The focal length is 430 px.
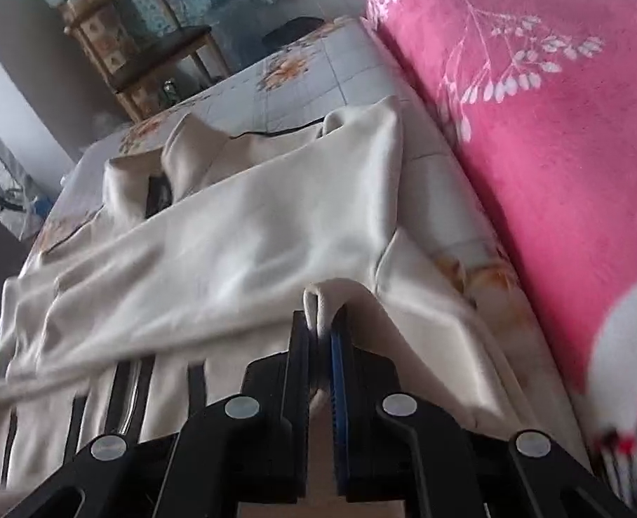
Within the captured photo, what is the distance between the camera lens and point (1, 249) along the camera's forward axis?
52.21 inches

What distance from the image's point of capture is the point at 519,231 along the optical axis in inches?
10.21

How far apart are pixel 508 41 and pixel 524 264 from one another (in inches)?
9.65

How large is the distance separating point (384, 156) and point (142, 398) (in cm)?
26.4

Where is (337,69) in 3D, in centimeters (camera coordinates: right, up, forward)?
(2.4, 23.9, 50.8)

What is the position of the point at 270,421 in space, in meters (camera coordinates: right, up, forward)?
(-0.009, -0.032, 0.081)

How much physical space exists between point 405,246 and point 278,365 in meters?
0.178

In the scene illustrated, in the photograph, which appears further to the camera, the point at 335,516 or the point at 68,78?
the point at 68,78

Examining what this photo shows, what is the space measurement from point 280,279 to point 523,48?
30.6 centimetres

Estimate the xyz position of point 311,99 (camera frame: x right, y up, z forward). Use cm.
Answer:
(-0.9, 18.9, 49.0)

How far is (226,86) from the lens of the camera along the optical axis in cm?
66.6

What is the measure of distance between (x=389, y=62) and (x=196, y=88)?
172.3 cm

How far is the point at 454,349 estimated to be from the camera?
0.674ft

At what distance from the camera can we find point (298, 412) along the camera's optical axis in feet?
0.274

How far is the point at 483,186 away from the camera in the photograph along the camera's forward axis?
0.309 m

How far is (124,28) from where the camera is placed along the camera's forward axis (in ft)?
5.697

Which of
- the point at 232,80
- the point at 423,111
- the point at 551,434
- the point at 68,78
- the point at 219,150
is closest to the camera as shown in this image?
the point at 551,434

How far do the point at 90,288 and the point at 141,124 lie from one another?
44.4 cm

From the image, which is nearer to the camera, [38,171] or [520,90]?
[520,90]

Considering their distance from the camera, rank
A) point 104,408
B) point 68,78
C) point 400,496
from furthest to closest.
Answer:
point 68,78, point 104,408, point 400,496

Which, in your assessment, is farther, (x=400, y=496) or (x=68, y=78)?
(x=68, y=78)

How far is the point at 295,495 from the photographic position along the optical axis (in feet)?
0.229

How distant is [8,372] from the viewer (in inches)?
14.01
